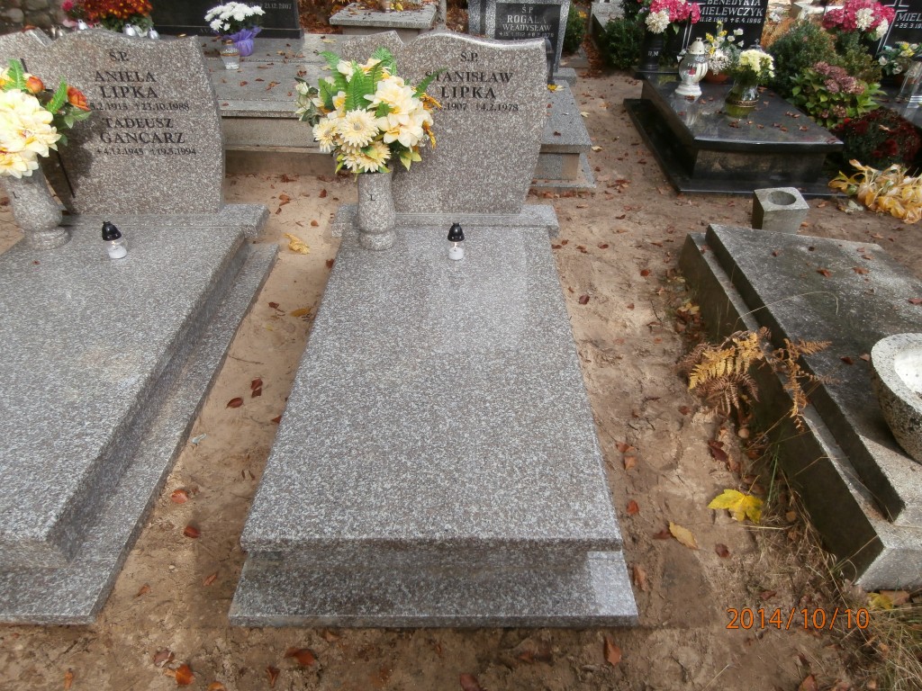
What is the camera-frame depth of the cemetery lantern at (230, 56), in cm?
422.2
